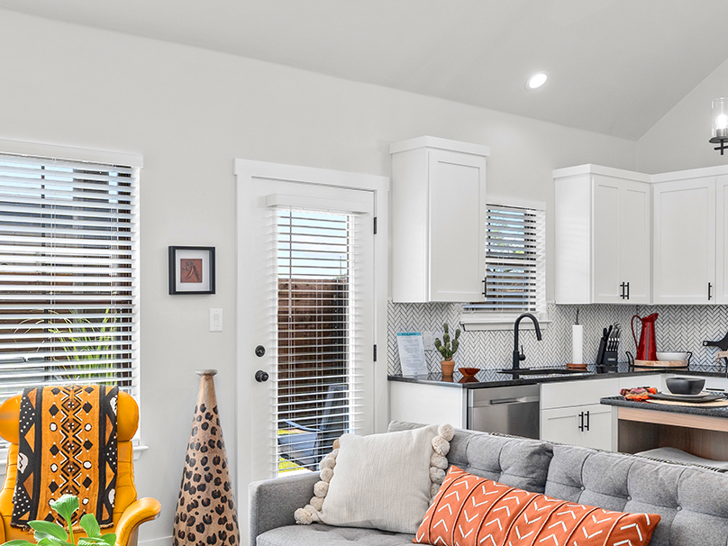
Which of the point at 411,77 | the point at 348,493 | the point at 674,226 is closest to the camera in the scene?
the point at 348,493

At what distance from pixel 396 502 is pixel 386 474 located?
4.8 inches

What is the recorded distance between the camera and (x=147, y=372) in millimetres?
4522

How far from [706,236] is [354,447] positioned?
3990 mm

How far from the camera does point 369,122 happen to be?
5.60 metres

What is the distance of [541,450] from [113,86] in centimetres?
272

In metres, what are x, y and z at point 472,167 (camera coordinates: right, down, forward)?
(0.68, -0.67, 5.82)

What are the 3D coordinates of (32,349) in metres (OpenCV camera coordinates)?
(-1.58, 0.37, 4.17)

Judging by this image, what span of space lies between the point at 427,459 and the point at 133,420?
1.25m

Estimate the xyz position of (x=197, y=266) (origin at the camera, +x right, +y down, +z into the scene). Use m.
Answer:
(-0.89, -0.03, 4.72)

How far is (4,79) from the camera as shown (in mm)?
4080

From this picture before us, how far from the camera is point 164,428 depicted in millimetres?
4564

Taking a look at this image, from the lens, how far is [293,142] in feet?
17.1

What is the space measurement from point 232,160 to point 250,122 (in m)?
0.27

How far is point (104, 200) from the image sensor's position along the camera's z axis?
14.5 feet

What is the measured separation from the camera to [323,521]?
3.54 m

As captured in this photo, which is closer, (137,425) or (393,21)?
(137,425)

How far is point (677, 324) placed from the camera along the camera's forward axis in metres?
7.08

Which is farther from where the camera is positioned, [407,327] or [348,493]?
[407,327]

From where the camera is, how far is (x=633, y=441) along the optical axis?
14.7 ft

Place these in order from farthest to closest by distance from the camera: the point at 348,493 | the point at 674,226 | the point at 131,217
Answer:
the point at 674,226, the point at 131,217, the point at 348,493

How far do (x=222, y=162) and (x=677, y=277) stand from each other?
3.70 m

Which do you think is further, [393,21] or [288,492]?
[393,21]
